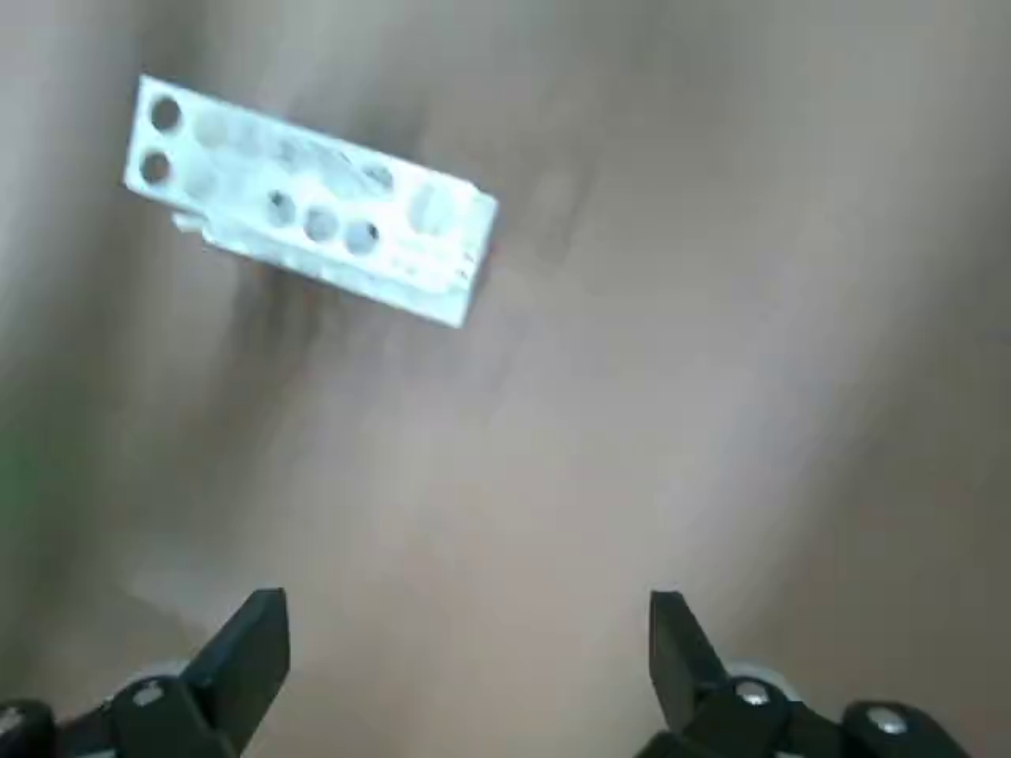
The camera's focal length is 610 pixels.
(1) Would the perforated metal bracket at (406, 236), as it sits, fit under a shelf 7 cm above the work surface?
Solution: No.
